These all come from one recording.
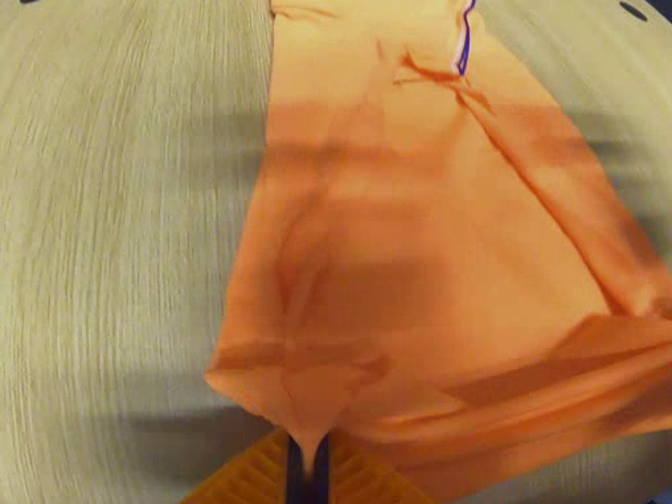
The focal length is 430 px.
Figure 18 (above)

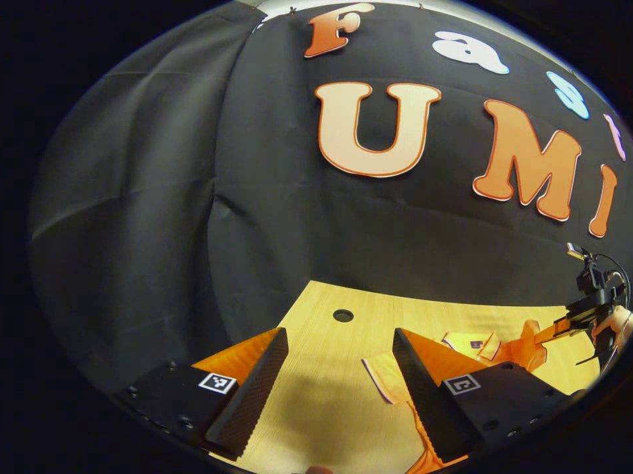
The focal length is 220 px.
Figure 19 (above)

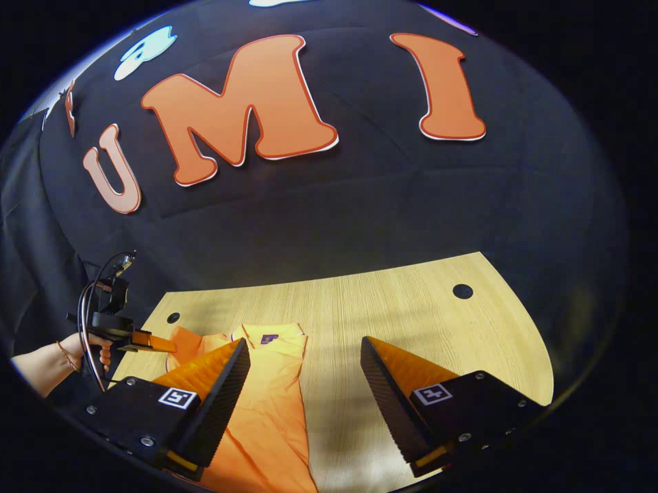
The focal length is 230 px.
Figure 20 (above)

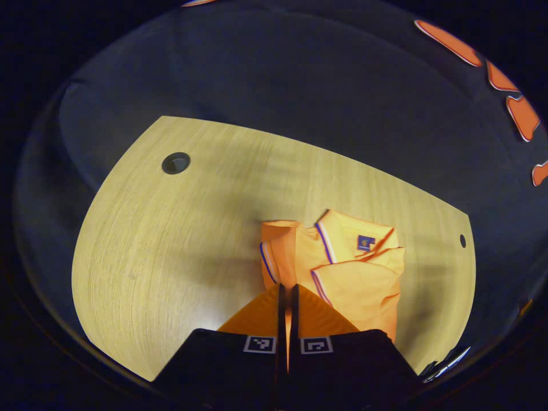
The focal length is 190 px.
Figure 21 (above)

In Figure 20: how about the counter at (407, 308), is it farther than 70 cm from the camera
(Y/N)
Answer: N.
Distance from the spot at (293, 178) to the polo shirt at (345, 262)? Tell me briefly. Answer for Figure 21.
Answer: I get 20.0 cm.
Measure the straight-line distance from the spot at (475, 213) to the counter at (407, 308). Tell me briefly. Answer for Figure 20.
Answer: About 30.4 cm, straight-line.
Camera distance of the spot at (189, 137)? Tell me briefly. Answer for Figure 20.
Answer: Somewhere near 31.0 cm.
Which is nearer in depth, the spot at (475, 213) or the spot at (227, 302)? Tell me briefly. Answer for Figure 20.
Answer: The closer one is the spot at (475, 213).
